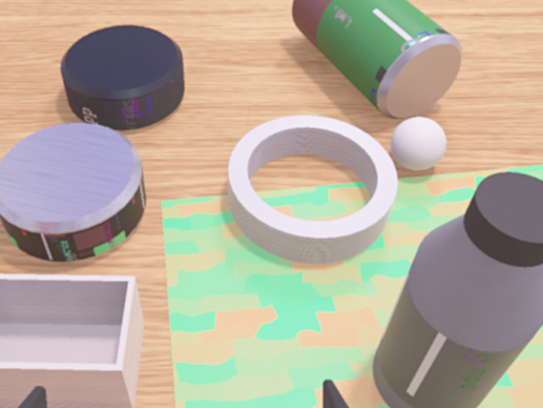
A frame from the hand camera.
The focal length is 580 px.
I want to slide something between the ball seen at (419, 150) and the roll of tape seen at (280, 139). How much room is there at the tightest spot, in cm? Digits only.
1.2

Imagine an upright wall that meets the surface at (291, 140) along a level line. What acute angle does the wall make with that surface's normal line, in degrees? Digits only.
90

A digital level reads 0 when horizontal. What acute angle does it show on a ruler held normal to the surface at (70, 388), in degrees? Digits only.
0

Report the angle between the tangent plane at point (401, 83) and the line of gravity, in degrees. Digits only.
0

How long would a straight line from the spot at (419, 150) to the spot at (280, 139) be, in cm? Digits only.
8.4

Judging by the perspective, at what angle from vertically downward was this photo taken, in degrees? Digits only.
41

